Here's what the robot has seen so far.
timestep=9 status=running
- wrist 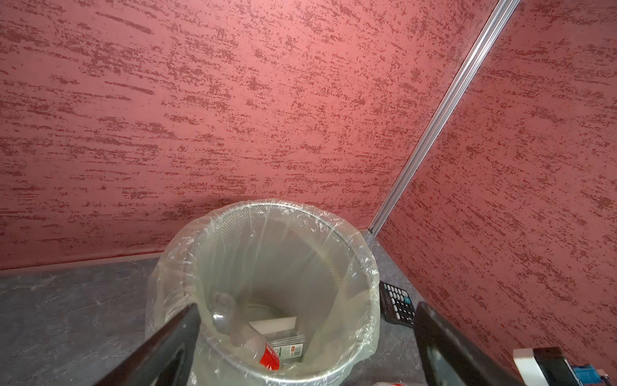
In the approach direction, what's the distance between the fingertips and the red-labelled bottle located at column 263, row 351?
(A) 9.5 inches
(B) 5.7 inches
B
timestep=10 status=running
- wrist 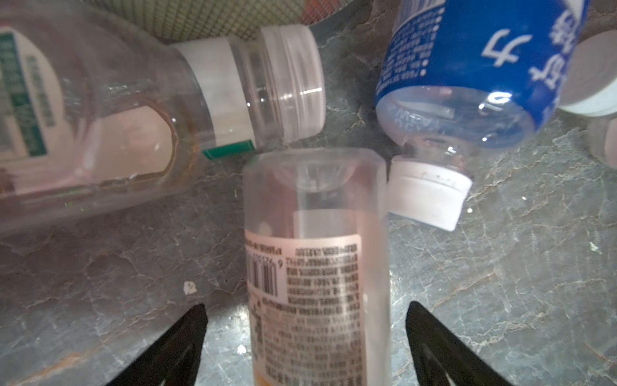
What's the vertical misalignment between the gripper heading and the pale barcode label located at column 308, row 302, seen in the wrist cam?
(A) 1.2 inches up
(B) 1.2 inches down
A
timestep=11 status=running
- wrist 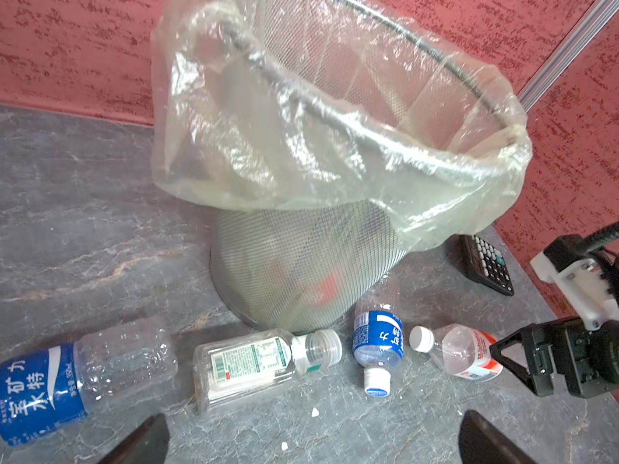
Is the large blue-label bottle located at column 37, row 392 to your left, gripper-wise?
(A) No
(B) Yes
B
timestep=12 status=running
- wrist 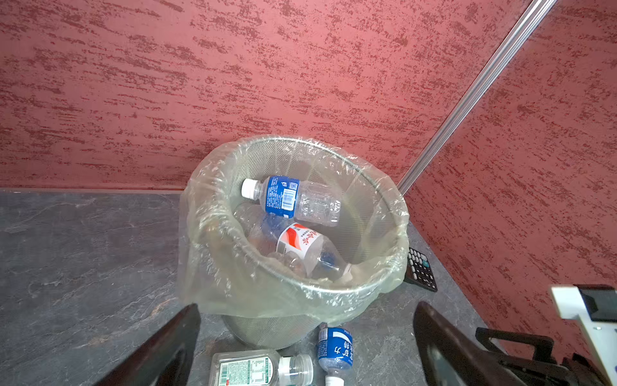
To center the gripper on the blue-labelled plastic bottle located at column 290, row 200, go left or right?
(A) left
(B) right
A
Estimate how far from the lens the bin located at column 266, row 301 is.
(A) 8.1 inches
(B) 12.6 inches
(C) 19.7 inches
A
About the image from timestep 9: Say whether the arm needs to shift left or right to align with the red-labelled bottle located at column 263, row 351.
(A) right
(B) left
B
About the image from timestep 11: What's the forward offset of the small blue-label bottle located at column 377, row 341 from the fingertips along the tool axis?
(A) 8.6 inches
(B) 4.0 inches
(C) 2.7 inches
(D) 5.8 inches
A
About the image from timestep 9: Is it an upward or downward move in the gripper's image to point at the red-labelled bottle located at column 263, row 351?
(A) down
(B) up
A
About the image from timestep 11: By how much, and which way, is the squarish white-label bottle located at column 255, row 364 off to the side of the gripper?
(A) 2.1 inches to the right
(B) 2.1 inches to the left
B
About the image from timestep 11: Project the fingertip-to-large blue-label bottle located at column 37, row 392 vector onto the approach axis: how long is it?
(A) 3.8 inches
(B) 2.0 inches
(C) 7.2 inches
A
